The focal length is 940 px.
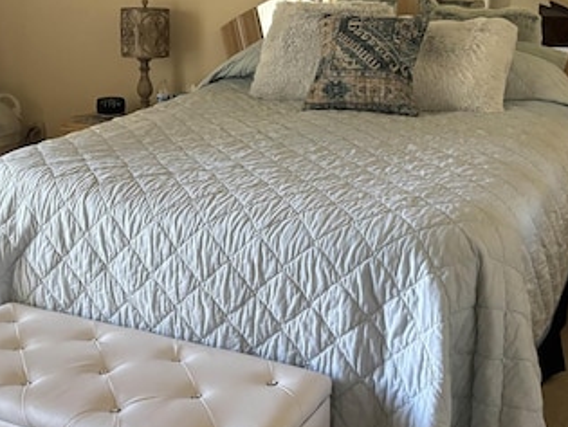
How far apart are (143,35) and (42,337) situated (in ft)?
7.28

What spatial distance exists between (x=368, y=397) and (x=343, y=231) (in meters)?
0.36

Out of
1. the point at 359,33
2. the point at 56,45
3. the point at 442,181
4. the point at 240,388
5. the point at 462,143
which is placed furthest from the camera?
the point at 56,45

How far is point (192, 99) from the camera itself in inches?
140

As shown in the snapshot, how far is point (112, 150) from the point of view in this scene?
2699 millimetres

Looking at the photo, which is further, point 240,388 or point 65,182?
point 65,182

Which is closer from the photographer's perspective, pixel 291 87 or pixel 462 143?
pixel 462 143

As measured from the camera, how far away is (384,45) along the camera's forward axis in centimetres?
334

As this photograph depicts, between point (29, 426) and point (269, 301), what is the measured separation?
590 mm

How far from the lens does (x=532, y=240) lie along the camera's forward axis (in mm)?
2437

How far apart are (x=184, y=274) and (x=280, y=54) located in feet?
5.31

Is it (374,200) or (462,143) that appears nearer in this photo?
(374,200)

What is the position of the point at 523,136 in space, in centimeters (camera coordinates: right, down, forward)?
(75, -24, 298)

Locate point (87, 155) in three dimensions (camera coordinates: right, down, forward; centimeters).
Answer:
(-56, -16, 263)

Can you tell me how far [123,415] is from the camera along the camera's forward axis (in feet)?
6.09

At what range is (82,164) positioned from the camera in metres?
2.54

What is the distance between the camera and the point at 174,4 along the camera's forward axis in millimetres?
4339

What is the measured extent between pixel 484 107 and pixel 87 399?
195cm

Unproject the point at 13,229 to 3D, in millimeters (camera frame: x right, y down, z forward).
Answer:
(-710, 43, 2422)

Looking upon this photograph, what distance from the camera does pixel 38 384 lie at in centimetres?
197

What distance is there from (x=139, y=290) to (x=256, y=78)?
5.15ft

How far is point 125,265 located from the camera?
7.54ft

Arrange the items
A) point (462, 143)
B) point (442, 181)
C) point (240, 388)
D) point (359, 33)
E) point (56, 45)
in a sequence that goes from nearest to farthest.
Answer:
point (240, 388), point (442, 181), point (462, 143), point (359, 33), point (56, 45)
